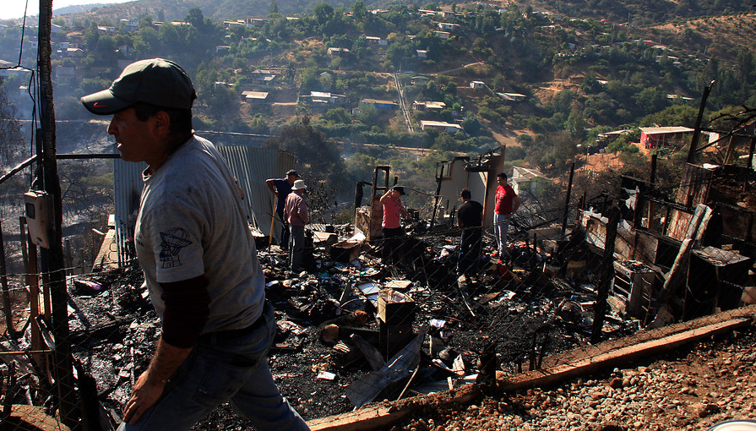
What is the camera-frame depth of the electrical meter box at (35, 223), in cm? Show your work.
Edges: (37, 190), (37, 245)
Physical size across the line of sight ~ 29.8 cm
Size in the image = 245 - 190 = 55 px
Focal length ~ 470 px
Distance from the camera = focal length * physical size / size in the image = 470 * 29.8 / 55 = 254.7 cm
